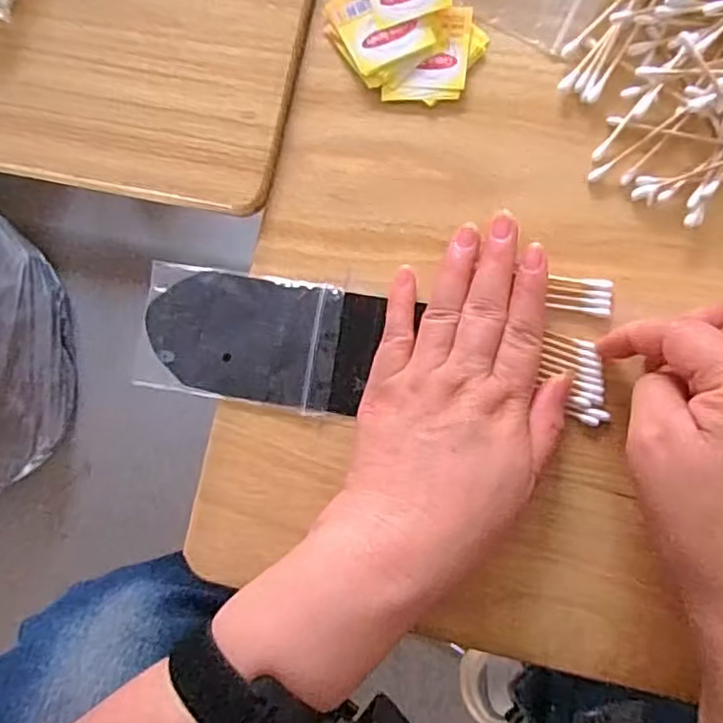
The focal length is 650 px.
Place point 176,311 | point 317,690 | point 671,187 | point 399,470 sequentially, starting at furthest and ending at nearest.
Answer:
point 176,311 > point 671,187 > point 399,470 > point 317,690

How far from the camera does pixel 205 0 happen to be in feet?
1.08

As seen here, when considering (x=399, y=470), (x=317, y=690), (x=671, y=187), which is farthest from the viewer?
(x=671, y=187)

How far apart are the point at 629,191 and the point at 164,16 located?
252mm

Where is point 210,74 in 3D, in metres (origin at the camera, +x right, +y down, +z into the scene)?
(-0.075, -0.145, 0.327)

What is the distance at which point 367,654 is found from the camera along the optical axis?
25.1 cm

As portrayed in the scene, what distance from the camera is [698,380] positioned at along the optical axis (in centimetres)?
24.6

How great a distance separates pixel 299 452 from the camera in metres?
0.32

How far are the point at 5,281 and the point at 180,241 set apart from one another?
0.705 feet

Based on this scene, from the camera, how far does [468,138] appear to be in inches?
12.44

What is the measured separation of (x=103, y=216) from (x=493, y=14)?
69.7 centimetres

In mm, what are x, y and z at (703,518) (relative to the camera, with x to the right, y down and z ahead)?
(124, 56, 227)

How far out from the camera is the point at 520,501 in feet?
0.89

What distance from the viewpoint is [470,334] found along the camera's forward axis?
0.956 feet

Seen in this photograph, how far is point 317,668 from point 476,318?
0.16 metres

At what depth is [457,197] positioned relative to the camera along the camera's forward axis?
12.44 inches

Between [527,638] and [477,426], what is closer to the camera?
[477,426]

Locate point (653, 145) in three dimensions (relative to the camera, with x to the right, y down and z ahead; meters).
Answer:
(0.142, -0.105, 0.302)

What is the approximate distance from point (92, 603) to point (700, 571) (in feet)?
0.93

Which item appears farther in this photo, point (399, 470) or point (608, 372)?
point (608, 372)

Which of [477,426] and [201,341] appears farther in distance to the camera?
[201,341]

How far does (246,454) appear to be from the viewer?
323mm

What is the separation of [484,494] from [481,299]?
90mm
